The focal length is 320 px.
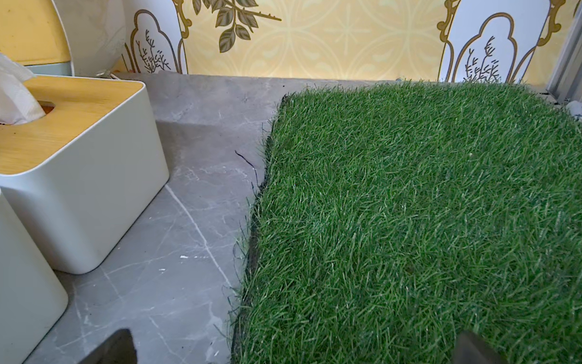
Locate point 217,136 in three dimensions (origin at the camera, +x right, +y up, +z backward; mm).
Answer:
(-89, 53, -390)

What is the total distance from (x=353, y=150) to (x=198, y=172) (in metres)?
0.164

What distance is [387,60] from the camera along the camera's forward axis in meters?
0.509

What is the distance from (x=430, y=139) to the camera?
13.45 inches

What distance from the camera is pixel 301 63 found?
1.728 ft

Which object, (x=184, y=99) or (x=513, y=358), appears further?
(x=184, y=99)

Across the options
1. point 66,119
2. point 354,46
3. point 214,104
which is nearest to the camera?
point 66,119

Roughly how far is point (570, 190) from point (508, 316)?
14.6 cm

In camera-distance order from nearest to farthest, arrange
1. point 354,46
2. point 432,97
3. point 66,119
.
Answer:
point 66,119
point 432,97
point 354,46

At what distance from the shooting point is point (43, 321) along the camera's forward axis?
0.702 feet

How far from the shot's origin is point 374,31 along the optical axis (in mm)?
485

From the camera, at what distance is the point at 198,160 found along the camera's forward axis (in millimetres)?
355

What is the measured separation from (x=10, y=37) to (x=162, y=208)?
0.222m

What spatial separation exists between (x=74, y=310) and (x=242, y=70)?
419 millimetres

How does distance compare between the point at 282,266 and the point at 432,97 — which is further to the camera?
the point at 432,97

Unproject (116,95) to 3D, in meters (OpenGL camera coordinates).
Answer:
(-0.145, 0.068, -0.264)

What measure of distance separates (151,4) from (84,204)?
404 millimetres

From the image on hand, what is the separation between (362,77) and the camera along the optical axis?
0.530 meters

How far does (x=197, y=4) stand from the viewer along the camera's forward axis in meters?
0.494

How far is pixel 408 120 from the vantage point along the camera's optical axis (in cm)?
37.3

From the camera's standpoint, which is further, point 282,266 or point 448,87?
point 448,87

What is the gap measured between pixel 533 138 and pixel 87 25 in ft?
1.643

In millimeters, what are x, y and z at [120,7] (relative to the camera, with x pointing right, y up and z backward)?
(-246, 235, -449)
